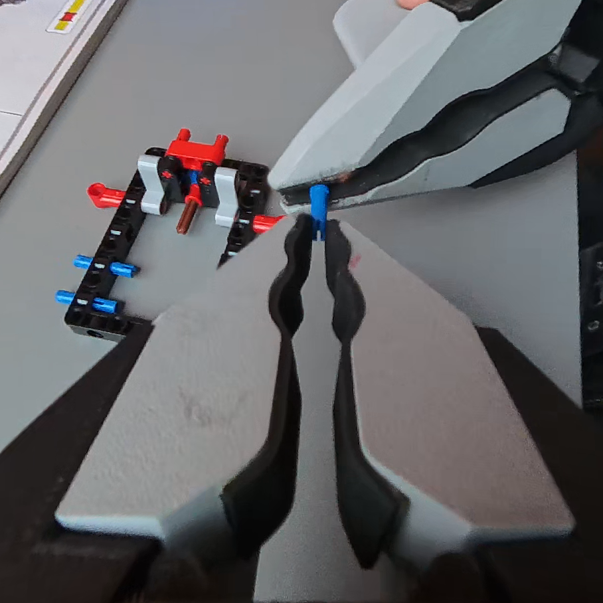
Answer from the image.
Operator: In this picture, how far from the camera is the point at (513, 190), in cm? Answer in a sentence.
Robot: The depth of the point at (513, 190) is 23.5 cm.
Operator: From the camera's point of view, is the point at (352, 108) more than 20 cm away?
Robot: Nope.
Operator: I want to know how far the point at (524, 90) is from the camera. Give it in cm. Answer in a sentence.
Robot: From the viewpoint of this photo, the point at (524, 90) is 16.0 cm away.
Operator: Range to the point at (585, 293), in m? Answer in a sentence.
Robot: Relative to the camera, the point at (585, 293) sits at a depth of 0.258 m.
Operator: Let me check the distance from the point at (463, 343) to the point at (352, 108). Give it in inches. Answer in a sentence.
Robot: Measured in 3D, the distance from the point at (463, 343) to the point at (352, 108) is 3.1 in.
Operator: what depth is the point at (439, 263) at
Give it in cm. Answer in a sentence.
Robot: Measured from the camera, the point at (439, 263) is 21.6 cm away.
